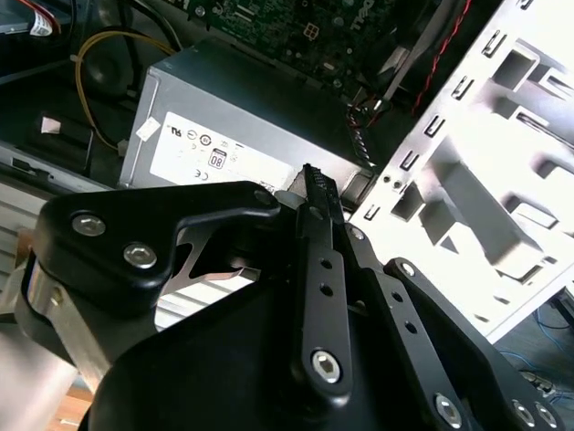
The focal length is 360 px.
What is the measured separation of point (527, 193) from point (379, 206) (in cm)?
26.8

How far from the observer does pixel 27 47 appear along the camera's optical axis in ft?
0.863

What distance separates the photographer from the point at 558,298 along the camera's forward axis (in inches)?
43.85

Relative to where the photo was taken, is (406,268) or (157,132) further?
(157,132)

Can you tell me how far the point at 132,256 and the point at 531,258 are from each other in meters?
0.282

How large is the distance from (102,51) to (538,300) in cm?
59.2

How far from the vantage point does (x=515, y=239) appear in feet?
0.847

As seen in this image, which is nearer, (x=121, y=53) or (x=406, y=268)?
(x=406, y=268)

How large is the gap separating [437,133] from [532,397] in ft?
0.446

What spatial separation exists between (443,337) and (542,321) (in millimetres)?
1928

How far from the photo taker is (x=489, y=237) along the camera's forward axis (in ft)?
0.936

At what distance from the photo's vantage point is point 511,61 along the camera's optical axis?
0.980ft

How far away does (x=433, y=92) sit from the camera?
7.30 inches

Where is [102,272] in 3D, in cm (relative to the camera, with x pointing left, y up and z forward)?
(3.5, -1.1, 6.9)

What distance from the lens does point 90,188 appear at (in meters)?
0.220

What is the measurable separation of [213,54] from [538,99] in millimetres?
297

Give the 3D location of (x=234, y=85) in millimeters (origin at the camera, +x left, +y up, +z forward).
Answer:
(34, 83, 229)

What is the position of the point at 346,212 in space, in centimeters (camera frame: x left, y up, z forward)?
(-3.6, 0.2, 21.9)

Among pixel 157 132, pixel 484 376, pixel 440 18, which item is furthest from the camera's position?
pixel 157 132

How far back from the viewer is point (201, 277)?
0.103 meters

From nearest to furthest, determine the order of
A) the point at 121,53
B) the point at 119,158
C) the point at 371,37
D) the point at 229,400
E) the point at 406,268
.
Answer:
the point at 229,400 < the point at 406,268 < the point at 119,158 < the point at 371,37 < the point at 121,53

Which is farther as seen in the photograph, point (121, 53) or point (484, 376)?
point (121, 53)

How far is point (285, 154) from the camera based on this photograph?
0.212m
